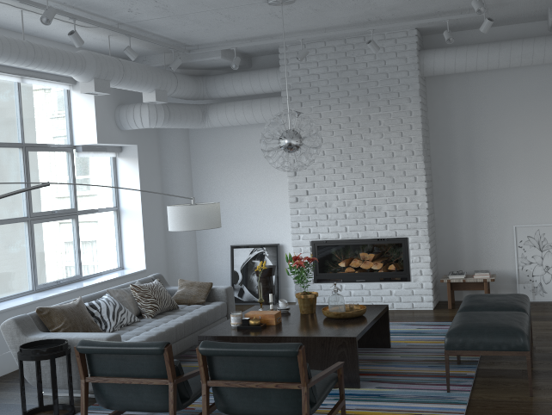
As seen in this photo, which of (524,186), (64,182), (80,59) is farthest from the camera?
(64,182)

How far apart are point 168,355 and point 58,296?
11.9 feet

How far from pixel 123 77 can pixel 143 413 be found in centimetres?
373

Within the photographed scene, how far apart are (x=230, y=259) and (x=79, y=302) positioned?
153 inches

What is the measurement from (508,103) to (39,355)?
611 centimetres

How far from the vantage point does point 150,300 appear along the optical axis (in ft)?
23.5

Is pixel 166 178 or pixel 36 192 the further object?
pixel 36 192

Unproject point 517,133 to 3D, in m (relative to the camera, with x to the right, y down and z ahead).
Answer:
(2.82, -0.87, 8.97)

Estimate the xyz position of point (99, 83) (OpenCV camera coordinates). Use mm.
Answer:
(-1748, -1229, 7478)

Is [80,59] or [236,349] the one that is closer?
[236,349]

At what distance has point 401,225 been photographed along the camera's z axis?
8.86 m

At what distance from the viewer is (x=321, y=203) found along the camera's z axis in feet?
30.0

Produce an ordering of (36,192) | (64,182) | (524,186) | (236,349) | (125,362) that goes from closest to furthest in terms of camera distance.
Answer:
(236,349)
(125,362)
(524,186)
(36,192)
(64,182)

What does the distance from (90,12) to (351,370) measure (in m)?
3.84

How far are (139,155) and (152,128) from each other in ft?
1.74

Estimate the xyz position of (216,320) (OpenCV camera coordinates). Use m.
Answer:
(-0.59, 1.12, 7.57)

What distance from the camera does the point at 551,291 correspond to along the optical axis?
8872mm

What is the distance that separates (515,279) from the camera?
9074mm

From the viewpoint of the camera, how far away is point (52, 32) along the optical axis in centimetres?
749

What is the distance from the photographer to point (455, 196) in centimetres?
923

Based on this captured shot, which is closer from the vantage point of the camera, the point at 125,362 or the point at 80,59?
the point at 125,362

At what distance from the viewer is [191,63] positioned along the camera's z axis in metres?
9.21

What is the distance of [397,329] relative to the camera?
783 cm
